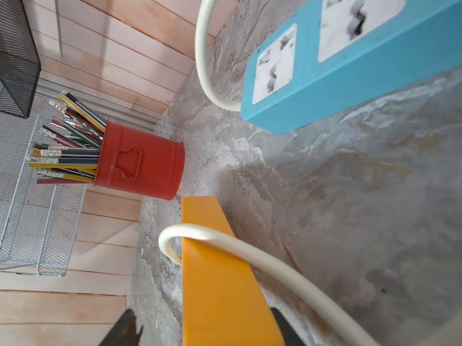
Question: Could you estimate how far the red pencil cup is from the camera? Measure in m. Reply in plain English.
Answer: Roughly 0.321 m from the viewpoint.

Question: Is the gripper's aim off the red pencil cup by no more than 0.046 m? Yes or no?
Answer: No

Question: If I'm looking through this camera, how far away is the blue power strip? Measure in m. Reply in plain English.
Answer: It's about 0.071 m away.

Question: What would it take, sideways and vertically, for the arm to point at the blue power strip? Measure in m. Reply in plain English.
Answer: Jog 0.076 m to the right and 0.098 m up.

